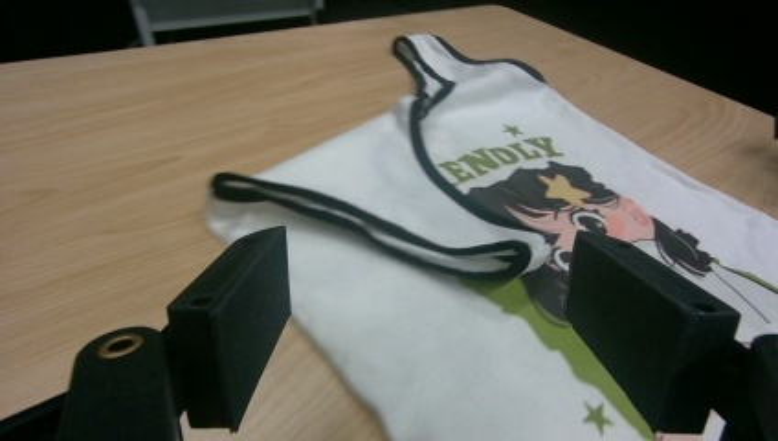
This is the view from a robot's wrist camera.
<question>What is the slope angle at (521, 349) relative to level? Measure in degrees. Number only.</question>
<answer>2</answer>
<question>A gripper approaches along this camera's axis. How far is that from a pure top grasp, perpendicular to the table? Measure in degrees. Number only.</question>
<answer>47</answer>
